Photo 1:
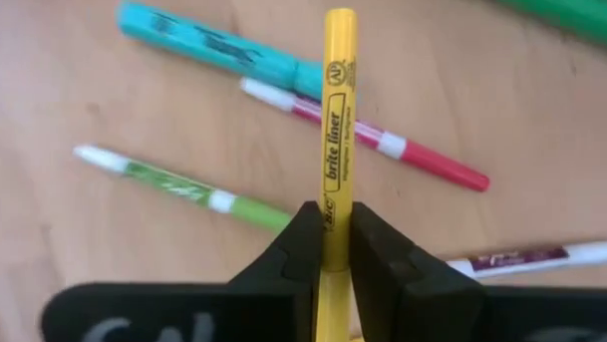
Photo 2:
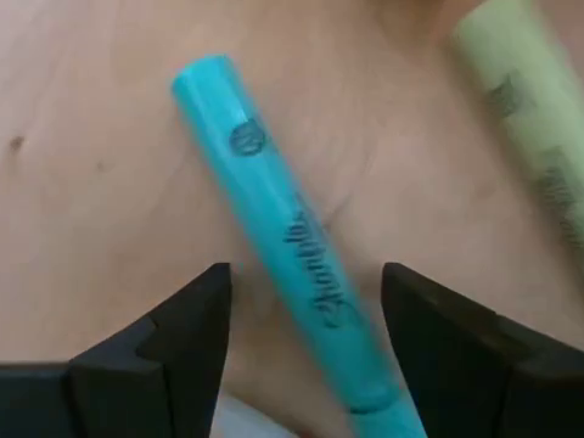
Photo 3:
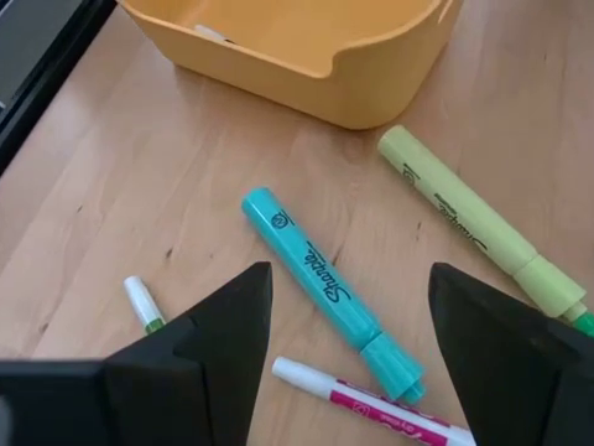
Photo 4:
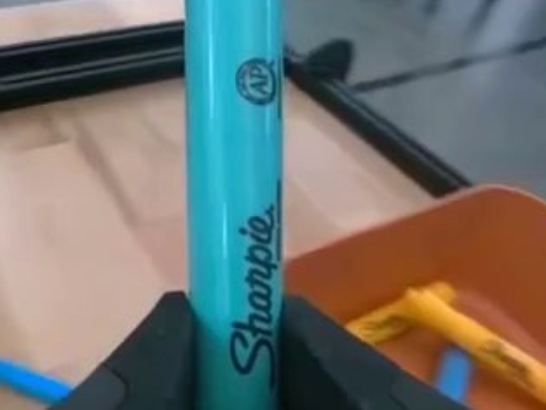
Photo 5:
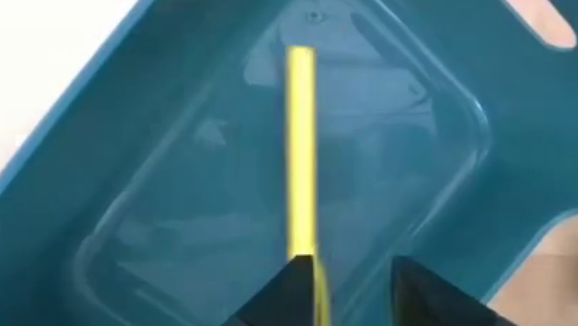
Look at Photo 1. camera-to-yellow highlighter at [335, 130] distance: 4 inches
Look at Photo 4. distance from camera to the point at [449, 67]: 108 inches
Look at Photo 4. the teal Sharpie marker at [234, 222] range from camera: 4 inches
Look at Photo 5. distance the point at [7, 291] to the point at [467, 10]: 7 inches
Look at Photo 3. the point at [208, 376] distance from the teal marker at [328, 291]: 5 inches
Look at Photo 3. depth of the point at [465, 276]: 4 inches
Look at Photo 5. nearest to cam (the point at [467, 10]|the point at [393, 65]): the point at [467, 10]
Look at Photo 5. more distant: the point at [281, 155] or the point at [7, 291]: the point at [281, 155]
